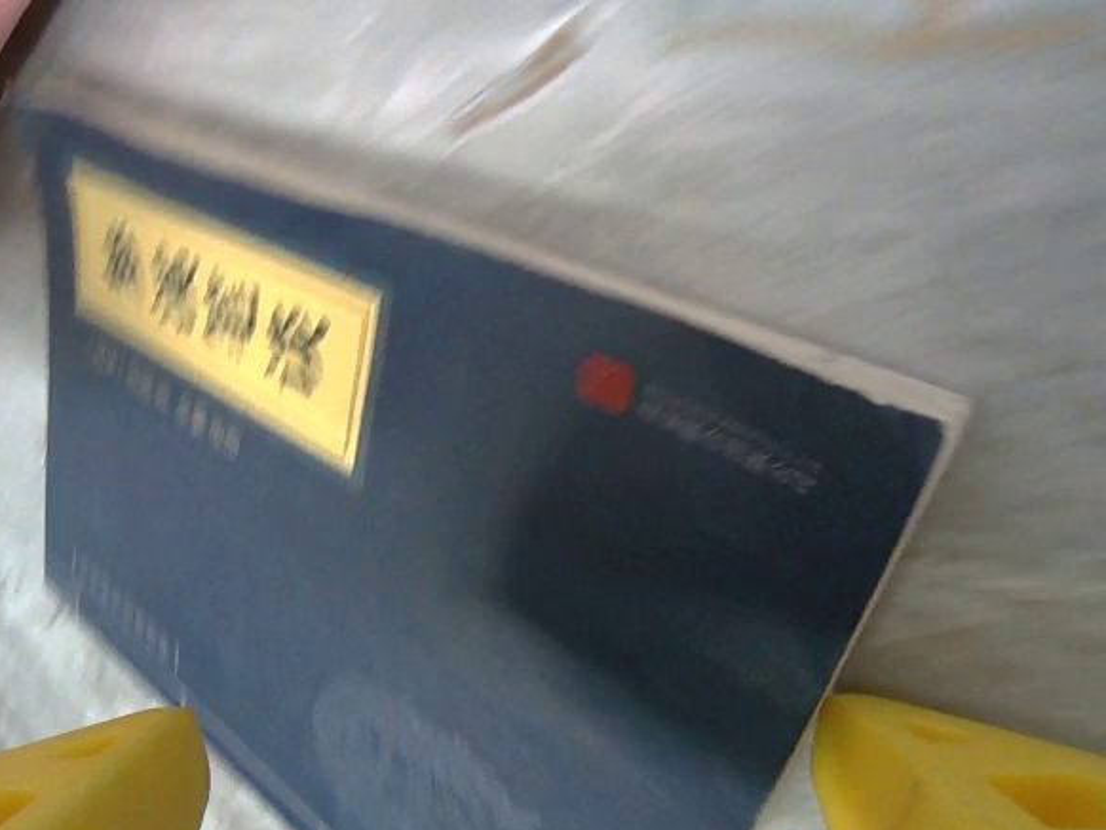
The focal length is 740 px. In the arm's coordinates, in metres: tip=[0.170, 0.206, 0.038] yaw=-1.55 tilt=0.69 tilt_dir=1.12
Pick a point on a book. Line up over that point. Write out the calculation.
Book: pixel (460, 570)
Going straight down, the gripper lands at: (585, 681)
Gap right in the picture ≈ -0.022 m
Gap up in the picture ≈ 0.013 m
Picture right, in the arm's axes = (cos(yaw), sin(yaw)) = (cos(-1.55), sin(-1.55)) = (0.021, -1.000)
Picture up, in the arm's axes = (-sin(yaw), cos(yaw)) = (1.000, 0.021)
Move = gap right * picture right + gap up * picture up = -0.022 * (0.021, -1.000) + 0.013 * (1.000, 0.021) = (0.013, 0.022) m
Target = tip + move = (0.170, 0.206) + (0.013, 0.022) = (0.183, 0.228) m
Length of the move = sqrt(0.013^2 + 0.022^2) = 0.026 m
Lined up to begin with (within 0.02 m)? 0.026 >= 0.02, so no
